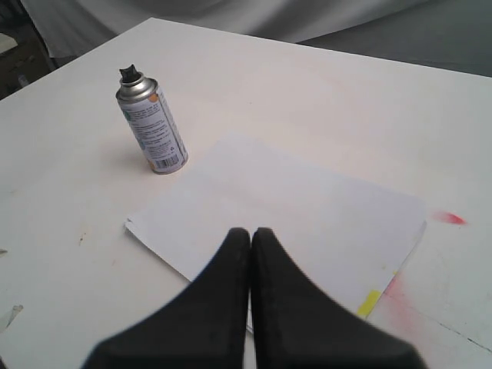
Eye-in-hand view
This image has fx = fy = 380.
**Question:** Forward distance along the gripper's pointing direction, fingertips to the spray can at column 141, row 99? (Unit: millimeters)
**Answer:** 384

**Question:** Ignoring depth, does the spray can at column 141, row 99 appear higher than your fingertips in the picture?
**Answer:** yes

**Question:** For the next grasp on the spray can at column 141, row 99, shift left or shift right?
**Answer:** left

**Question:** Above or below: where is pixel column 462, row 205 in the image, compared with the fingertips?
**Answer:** above

